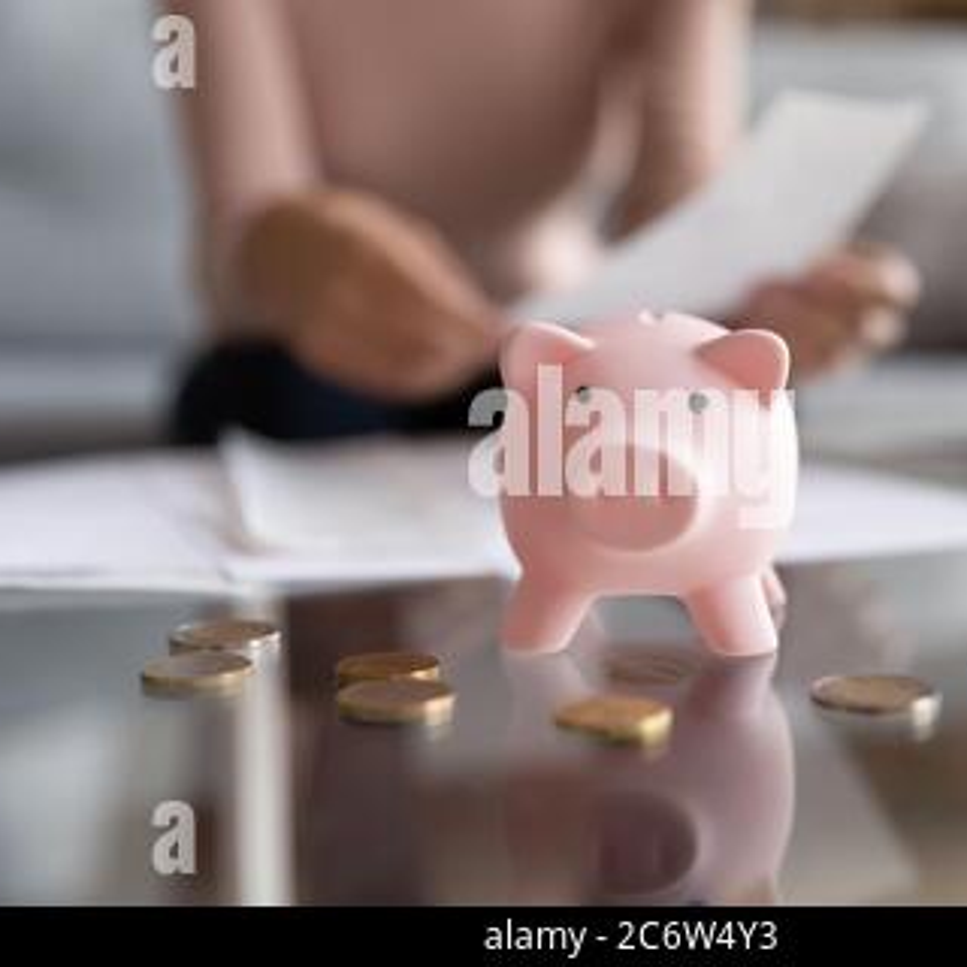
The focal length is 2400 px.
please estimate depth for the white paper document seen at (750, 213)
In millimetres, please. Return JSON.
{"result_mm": 1279}
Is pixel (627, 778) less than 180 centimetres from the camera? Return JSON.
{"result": true}
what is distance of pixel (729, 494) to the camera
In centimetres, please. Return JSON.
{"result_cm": 89.1}
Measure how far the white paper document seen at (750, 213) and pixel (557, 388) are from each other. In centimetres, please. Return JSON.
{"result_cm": 41.4}
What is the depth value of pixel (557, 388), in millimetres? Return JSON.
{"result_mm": 890}
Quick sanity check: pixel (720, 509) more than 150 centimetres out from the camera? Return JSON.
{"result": false}
